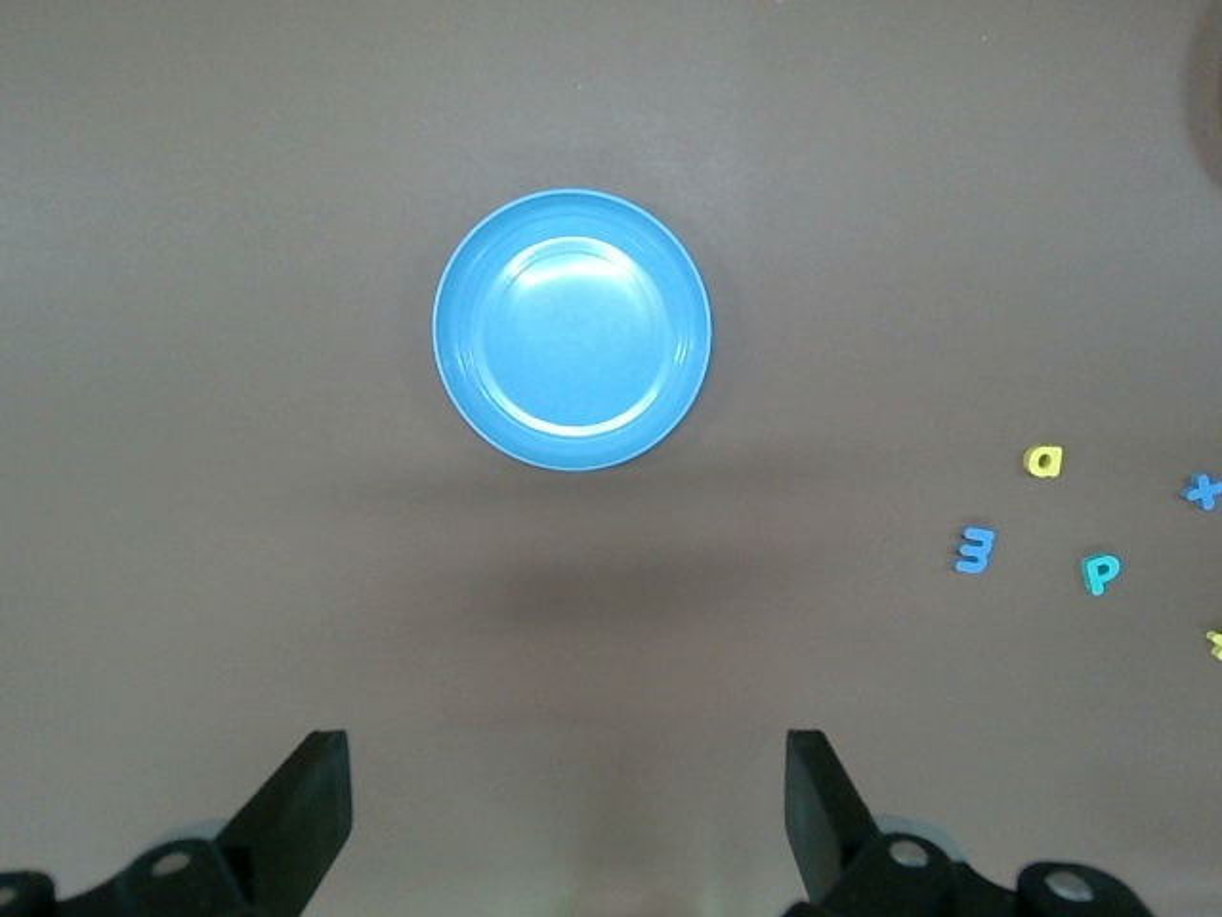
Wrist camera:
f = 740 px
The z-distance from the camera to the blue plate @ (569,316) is 54.0 cm.
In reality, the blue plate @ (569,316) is 19.7 cm wide.
